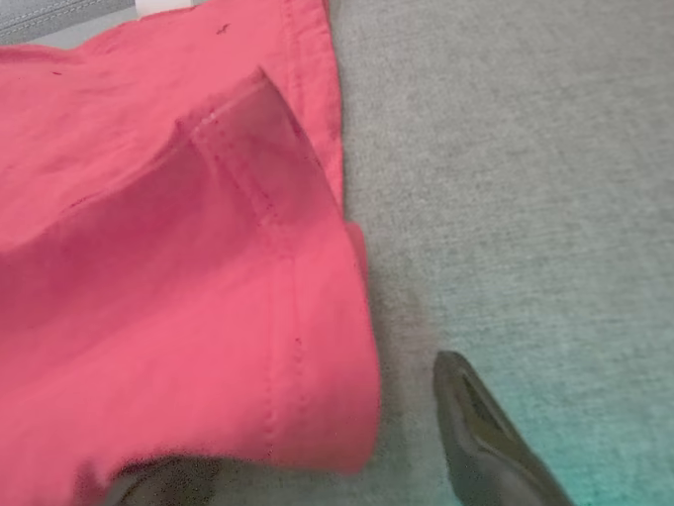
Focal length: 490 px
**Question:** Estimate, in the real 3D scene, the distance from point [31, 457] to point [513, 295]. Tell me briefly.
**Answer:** That's roughly 108 mm.

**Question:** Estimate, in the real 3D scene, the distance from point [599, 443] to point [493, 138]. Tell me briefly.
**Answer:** That's roughly 86 mm.

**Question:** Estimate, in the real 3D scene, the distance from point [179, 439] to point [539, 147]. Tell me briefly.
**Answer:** That's roughly 116 mm.

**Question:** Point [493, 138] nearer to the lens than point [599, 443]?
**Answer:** no

